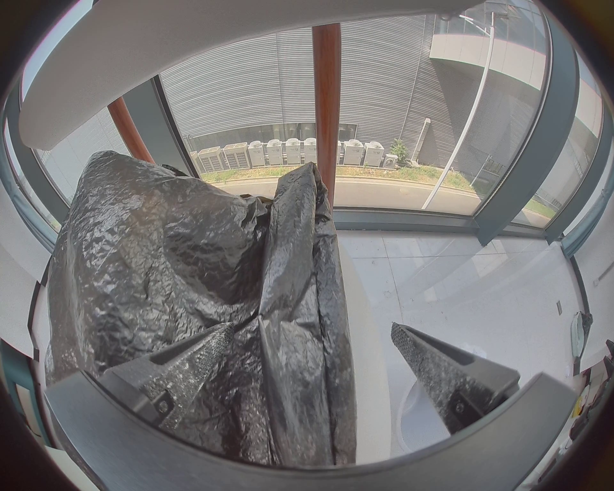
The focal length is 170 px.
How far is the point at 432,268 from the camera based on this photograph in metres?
0.603

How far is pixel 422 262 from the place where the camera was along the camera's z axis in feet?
2.027

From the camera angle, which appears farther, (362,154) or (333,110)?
(362,154)

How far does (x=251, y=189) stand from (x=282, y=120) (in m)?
0.297

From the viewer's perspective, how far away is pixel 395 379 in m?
0.391

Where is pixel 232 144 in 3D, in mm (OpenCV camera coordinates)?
(-249, -344, 481)

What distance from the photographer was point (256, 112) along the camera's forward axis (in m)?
0.403

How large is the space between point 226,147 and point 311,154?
0.295 metres

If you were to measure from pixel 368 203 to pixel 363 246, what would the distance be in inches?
7.55

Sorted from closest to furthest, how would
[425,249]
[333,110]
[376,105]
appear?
[333,110] < [376,105] < [425,249]

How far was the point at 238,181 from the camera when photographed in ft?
1.988

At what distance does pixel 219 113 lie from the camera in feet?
1.280

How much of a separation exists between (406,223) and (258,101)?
72.4cm

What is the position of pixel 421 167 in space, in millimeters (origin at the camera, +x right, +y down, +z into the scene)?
(447, -303, 530)

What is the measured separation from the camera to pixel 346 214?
693 millimetres

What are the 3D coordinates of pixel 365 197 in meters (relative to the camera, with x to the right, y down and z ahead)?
(0.250, -0.206, 0.664)

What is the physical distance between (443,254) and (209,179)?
1.074 m

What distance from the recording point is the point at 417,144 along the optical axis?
460 millimetres

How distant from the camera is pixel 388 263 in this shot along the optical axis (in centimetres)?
62.2

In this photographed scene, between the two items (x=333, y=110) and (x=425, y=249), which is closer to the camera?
(x=333, y=110)

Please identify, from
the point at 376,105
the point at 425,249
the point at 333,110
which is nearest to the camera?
the point at 333,110

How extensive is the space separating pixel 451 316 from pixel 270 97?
3.171 feet

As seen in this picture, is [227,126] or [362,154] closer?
[227,126]
